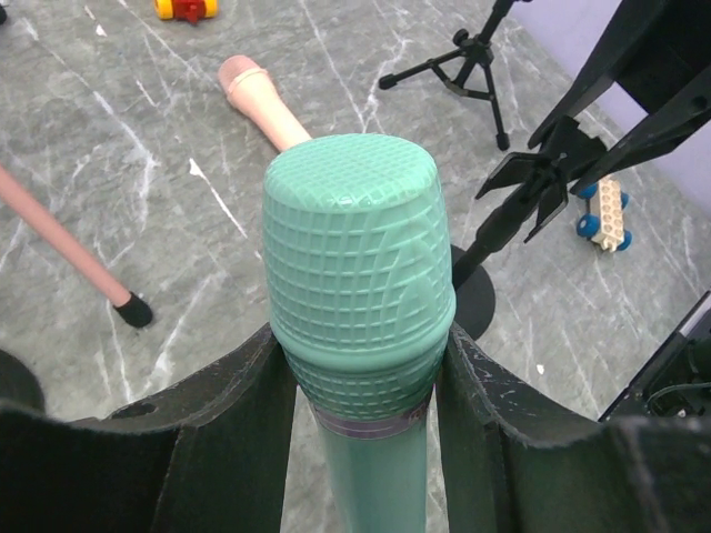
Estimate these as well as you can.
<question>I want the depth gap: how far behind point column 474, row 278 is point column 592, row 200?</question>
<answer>0.107 m</answer>
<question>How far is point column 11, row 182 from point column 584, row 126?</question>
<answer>0.689 m</answer>
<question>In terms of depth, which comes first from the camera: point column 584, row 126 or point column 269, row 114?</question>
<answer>Point column 269, row 114</answer>
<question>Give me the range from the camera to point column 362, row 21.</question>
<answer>0.652 m</answer>
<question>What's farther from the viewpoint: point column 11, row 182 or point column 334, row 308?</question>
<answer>Point column 11, row 182</answer>
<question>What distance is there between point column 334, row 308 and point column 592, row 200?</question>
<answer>0.584 m</answer>
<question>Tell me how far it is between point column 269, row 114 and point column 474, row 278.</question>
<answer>0.261 m</answer>
